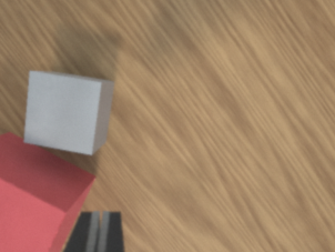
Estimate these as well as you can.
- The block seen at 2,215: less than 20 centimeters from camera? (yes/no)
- yes
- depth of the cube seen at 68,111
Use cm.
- ~16 centimeters
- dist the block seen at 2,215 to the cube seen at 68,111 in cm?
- ~5 centimeters
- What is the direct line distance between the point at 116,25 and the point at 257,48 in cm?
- ~7 centimeters
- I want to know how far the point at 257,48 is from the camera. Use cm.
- ~19 centimeters
